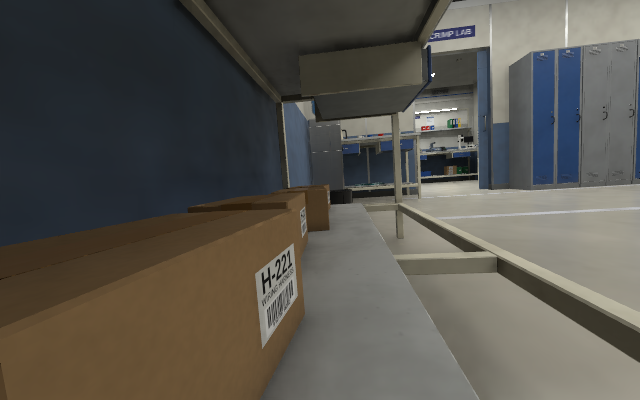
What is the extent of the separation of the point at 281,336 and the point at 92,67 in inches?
19.15

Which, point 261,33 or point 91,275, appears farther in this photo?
point 261,33

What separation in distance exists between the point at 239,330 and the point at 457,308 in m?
0.675

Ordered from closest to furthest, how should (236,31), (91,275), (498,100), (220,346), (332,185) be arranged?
(91,275) < (220,346) < (236,31) < (332,185) < (498,100)

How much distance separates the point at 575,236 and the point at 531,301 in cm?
85.8

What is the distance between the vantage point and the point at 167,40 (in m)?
0.561

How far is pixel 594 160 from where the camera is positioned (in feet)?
10.670

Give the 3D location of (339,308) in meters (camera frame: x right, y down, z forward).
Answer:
(0.022, 0.125, 0.286)

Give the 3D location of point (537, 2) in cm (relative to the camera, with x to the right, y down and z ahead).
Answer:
(309.8, -281.3, 355.0)

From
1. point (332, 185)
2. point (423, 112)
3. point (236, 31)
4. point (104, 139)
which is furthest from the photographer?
point (423, 112)

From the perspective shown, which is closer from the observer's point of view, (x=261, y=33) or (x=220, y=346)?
(x=220, y=346)

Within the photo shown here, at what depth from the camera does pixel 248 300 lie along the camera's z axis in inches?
6.42

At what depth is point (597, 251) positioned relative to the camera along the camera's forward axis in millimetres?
979

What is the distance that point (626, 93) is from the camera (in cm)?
314.5

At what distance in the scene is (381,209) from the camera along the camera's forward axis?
4.311 ft

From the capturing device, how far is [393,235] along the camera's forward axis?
1460 millimetres

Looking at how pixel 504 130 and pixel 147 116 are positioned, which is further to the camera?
pixel 504 130

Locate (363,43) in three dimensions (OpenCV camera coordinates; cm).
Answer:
(15.5, -55.9, 89.0)

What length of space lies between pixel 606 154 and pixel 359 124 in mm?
3229

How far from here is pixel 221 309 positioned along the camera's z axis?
0.136m

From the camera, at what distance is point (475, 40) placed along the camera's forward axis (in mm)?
3677

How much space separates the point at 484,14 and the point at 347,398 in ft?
16.638
